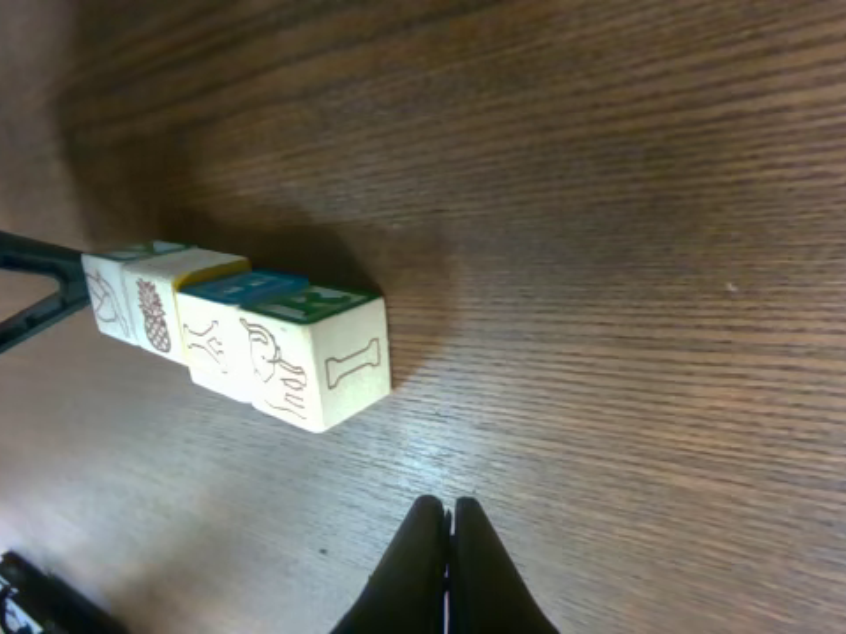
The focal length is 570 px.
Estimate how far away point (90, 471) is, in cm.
35.8
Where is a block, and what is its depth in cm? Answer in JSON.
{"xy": [314, 331], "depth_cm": 14.3}
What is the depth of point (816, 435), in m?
0.107
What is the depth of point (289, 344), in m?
0.146
